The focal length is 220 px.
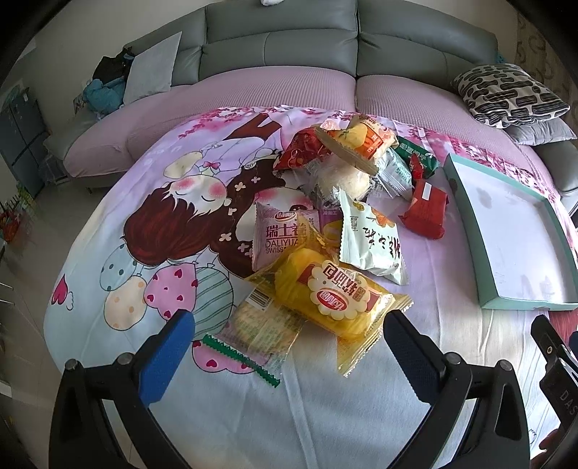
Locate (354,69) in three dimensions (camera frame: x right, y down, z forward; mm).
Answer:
(293, -791, 712)

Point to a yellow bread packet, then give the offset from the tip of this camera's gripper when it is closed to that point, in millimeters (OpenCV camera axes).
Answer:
[331,297], offset (27, -4, 3)

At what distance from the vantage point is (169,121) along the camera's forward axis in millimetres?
533

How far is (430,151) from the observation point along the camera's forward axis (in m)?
0.295

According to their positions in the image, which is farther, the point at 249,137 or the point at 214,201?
the point at 249,137

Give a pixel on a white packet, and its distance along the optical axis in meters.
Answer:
(370, 241), 0.168 meters

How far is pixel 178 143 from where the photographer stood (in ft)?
1.126

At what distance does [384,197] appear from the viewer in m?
0.243

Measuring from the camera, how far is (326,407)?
13.3cm

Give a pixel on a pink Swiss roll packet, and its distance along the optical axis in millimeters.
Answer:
(280,236), 184 millimeters

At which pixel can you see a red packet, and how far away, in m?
(426,209), 0.201 m

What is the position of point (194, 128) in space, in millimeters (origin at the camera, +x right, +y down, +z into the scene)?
(-190, -243, 375)

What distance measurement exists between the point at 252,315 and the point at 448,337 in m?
0.173

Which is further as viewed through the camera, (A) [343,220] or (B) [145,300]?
(B) [145,300]

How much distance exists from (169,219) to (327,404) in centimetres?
25.4

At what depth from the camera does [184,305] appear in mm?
186

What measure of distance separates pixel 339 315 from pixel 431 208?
165mm

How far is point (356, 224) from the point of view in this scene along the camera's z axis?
0.172 m

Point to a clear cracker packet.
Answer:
(263, 326)

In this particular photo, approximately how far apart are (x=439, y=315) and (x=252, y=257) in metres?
0.180

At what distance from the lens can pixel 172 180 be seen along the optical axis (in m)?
0.277

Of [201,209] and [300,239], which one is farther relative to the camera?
[201,209]
